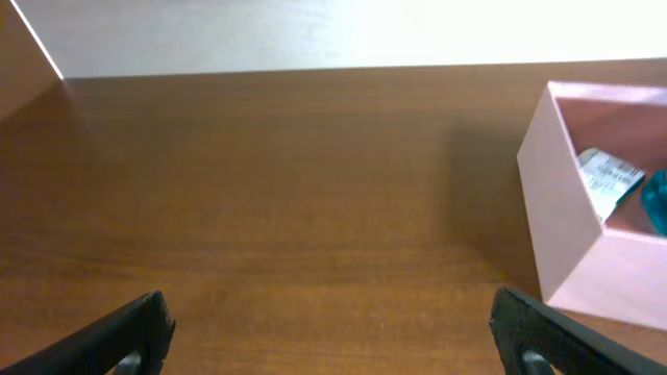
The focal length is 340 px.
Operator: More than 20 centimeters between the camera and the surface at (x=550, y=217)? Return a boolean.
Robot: true
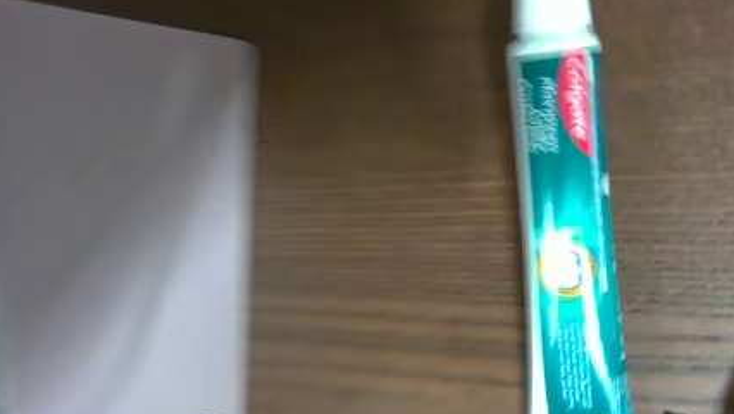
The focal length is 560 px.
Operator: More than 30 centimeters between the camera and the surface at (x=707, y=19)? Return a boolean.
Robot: false
